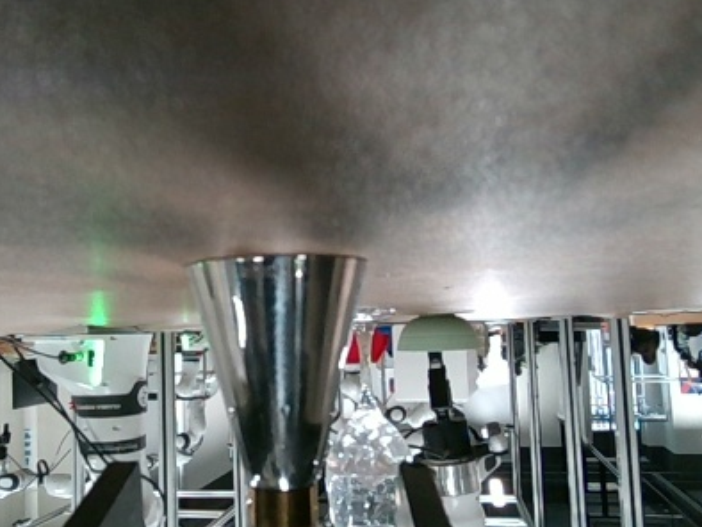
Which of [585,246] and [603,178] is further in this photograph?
[585,246]

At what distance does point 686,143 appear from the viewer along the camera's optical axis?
0.076 m

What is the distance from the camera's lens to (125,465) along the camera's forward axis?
0.505 feet

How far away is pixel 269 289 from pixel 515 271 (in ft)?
0.427

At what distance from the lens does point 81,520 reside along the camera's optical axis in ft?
0.417

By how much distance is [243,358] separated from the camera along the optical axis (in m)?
0.136

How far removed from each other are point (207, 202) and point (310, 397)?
5.7 centimetres

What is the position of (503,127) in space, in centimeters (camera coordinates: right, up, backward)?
(1.4, 1.3, -6.6)

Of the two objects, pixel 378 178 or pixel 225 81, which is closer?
pixel 225 81

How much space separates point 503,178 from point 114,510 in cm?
10.2

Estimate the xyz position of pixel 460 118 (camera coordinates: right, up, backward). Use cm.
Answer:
(1.0, 1.3, -6.3)

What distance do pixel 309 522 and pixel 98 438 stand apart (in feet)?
3.594

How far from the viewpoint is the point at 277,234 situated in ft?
0.388

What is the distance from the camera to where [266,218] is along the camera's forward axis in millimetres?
104

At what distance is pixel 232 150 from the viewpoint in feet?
0.228

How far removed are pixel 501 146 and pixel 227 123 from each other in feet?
0.096

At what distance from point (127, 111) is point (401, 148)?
0.028 metres

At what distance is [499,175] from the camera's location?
8.6cm

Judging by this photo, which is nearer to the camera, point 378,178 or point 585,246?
point 378,178

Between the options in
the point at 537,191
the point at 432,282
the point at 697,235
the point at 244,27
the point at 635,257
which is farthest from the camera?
the point at 432,282

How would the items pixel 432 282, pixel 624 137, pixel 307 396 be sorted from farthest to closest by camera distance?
pixel 432 282 > pixel 307 396 > pixel 624 137

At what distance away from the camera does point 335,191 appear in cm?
8.9

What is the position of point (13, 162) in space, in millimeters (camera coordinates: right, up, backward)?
(-34, 10, -68)
